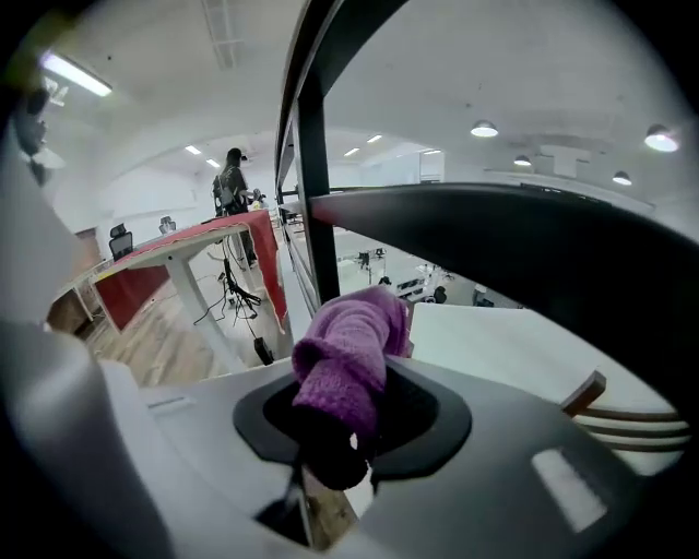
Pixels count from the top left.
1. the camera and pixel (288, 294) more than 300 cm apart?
No.
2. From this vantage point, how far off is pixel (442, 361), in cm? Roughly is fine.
190
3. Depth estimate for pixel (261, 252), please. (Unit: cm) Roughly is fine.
43
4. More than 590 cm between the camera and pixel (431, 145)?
No.
